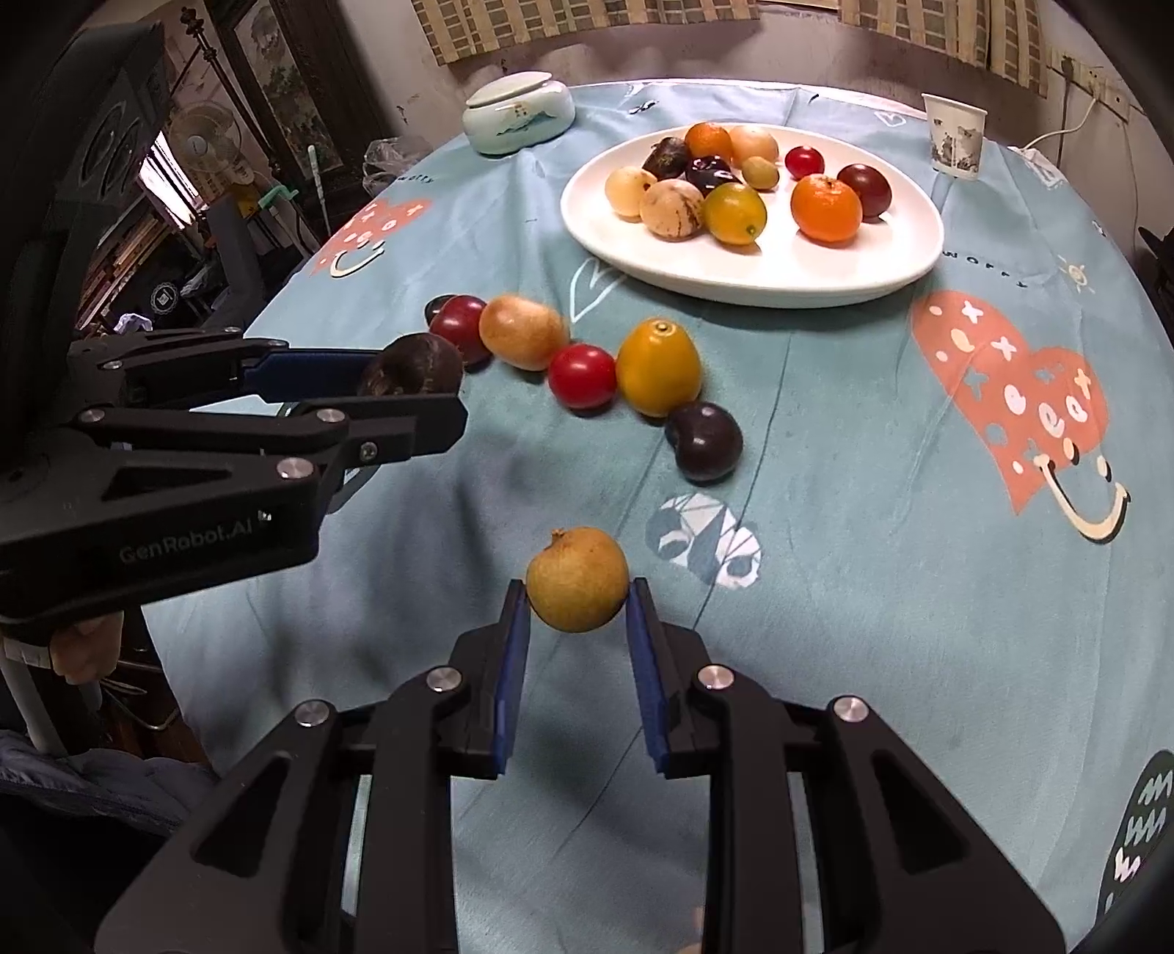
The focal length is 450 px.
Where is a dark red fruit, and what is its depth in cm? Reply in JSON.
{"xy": [580, 376], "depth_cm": 19.1}
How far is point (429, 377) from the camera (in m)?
0.13
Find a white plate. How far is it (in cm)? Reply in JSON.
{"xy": [789, 269], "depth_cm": 21.4}
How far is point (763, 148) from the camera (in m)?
0.26
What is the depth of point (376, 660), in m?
0.17
